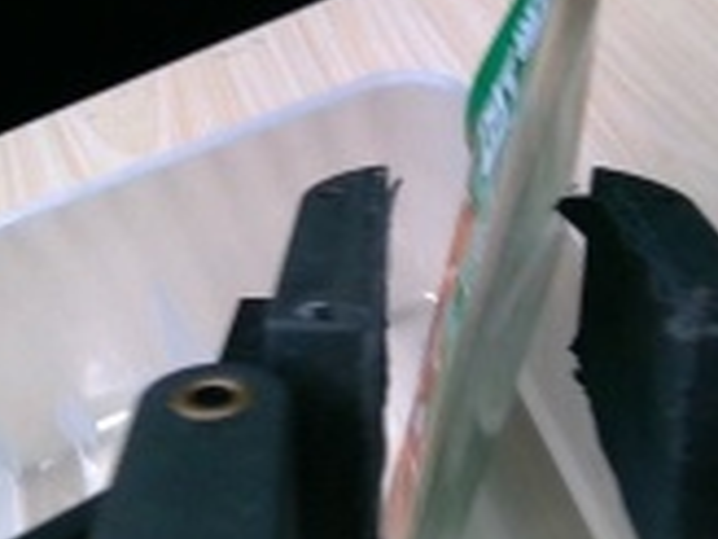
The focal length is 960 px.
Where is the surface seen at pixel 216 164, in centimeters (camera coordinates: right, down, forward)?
(-3.7, -2.8, 25.3)

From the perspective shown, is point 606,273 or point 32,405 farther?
point 32,405

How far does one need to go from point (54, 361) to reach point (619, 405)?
0.228 meters

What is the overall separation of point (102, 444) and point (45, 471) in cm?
1.9

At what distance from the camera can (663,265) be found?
81 mm

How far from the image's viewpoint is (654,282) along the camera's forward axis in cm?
7.9

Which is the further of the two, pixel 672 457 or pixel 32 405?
pixel 32 405

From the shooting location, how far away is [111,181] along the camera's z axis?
9.75 inches

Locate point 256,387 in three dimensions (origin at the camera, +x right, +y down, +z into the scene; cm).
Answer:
(-0.7, 0.9, 7.2)

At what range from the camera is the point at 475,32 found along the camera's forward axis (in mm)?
389

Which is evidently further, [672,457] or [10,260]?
[10,260]

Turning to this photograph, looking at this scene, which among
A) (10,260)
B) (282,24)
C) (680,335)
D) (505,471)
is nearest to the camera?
(680,335)

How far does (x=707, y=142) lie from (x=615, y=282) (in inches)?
10.49

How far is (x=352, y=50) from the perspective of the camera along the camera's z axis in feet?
1.307

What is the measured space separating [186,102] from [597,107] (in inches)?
6.66

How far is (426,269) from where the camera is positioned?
303 millimetres

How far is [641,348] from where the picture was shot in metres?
0.081

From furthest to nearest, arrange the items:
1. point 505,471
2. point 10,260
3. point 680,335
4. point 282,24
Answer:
point 282,24 > point 505,471 > point 10,260 > point 680,335

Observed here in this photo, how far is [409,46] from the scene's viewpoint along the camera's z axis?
1.287ft

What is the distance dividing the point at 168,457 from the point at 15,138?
0.376 metres

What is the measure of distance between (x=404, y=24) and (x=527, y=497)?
21.5 centimetres

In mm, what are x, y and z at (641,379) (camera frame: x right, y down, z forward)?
(24, 9, 81)

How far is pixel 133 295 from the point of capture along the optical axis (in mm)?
276
